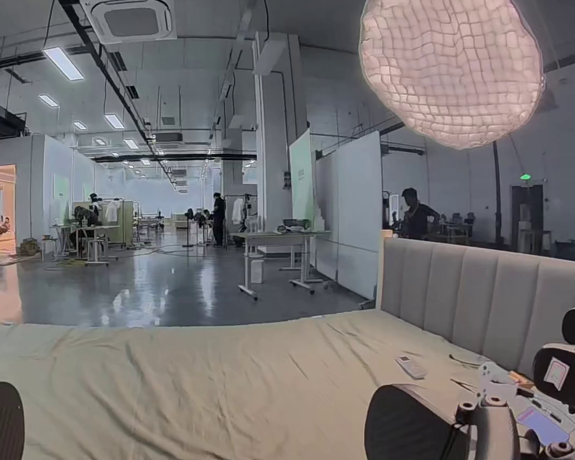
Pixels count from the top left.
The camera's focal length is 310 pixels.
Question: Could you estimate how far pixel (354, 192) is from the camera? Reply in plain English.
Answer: Pixel (354, 192) sits 3.64 meters from the camera.

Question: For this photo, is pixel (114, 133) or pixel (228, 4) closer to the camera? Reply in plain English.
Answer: In this photo, of pixel (114, 133) and pixel (228, 4), the one closer to the camera is pixel (228, 4).

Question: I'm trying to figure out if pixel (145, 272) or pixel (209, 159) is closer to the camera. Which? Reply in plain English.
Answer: Between pixel (145, 272) and pixel (209, 159), the one that comes first in depth is pixel (145, 272).

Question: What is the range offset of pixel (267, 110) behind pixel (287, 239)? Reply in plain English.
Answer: The depth of pixel (267, 110) exceeds that of pixel (287, 239) by 2.85 meters.

